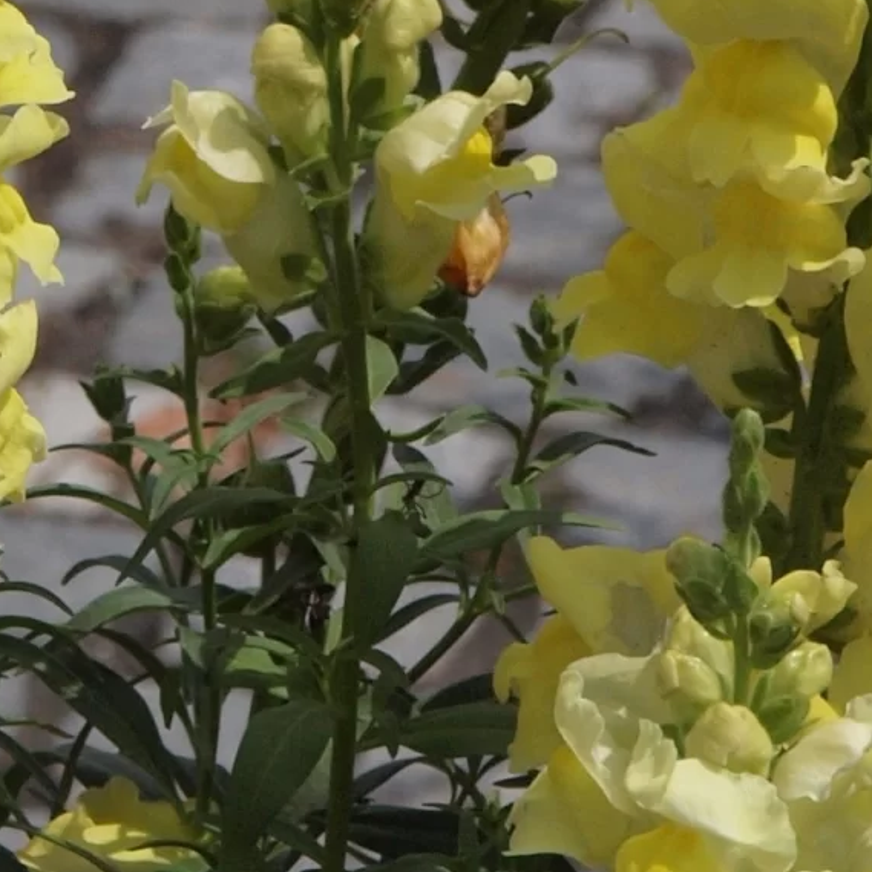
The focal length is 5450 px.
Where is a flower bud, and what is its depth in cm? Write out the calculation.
Position in the image: (291, 91)
Edge pixels: (273, 25), (310, 157)
Span in pixels = sqrt((310 - 273)**2 + (157 - 25)**2) = 137 px
Physical span ~ 2.3 cm
Distance = focal length * physical span / span in pixels = 5450 * 2.3 / 137 = 91.5 cm
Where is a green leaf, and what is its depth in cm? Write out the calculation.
Position in the image: (272, 773)
Edge pixels: (222, 871), (310, 699)
Span in pixels = sqrt((310 - 222)**2 + (871 - 699)**2) = 193 px
Physical span ~ 3.2 cm
Distance = focal length * physical span / span in pixels = 5450 * 3.2 / 193 = 90.4 cm
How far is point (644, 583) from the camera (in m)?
0.861
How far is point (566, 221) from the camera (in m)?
1.752
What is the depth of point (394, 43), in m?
0.906
